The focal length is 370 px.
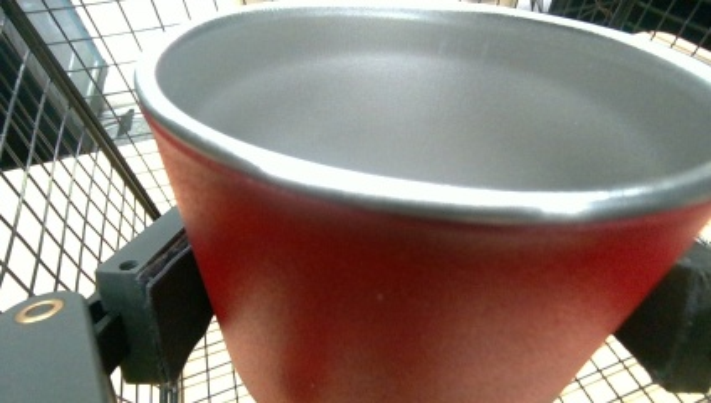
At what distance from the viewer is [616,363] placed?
18.2 centimetres

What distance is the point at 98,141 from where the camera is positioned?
189 mm

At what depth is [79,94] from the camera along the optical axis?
174 mm

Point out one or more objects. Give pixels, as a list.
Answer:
- cup (420, 252)
